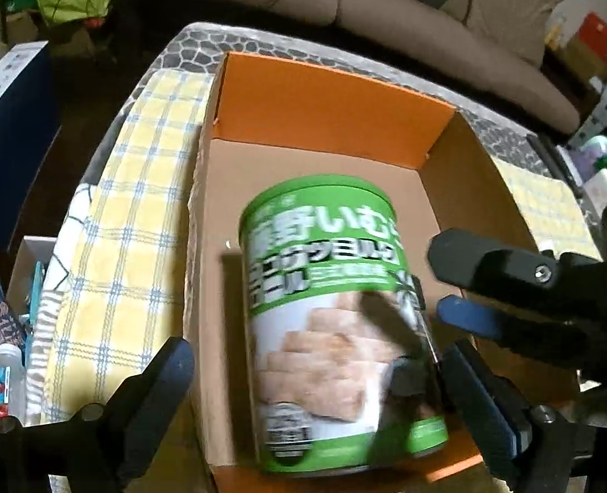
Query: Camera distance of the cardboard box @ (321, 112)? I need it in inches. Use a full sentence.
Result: The z-distance from the camera to the cardboard box @ (321, 112) is 11.6 in.
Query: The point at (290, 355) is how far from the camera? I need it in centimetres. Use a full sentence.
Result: Measured from the camera, the point at (290, 355) is 12.4 cm away.
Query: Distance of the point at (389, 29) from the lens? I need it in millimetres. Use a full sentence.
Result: In this image, the depth of the point at (389, 29) is roughly 856 mm.
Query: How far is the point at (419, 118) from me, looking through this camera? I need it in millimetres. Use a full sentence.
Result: Looking through the camera, the point at (419, 118) is about 309 mm away.
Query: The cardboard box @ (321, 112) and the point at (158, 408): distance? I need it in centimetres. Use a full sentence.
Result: The direct distance between the cardboard box @ (321, 112) and the point at (158, 408) works out to 27.7 cm.
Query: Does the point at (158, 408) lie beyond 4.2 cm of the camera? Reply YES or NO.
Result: YES
